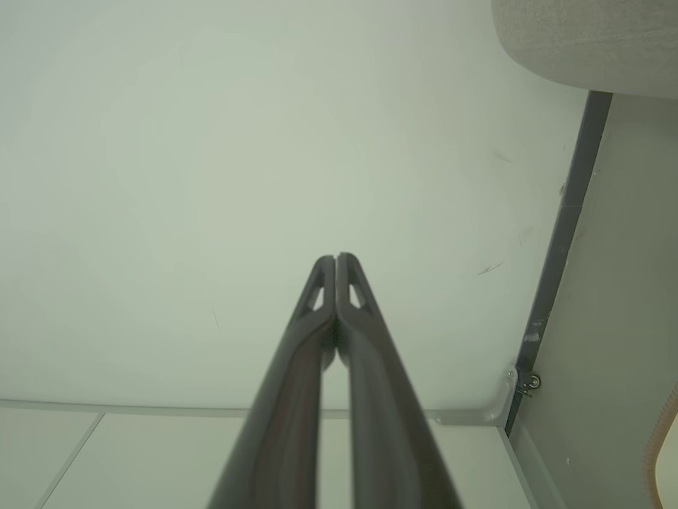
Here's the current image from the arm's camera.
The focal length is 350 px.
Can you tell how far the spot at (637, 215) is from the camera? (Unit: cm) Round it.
68 centimeters
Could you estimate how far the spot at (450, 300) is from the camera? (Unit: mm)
925 millimeters
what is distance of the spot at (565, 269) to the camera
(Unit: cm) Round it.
88 centimeters
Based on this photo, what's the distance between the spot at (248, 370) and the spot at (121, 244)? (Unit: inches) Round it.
19 inches
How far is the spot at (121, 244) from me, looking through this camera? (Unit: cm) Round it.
82 centimeters
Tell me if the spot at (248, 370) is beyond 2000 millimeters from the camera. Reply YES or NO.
NO
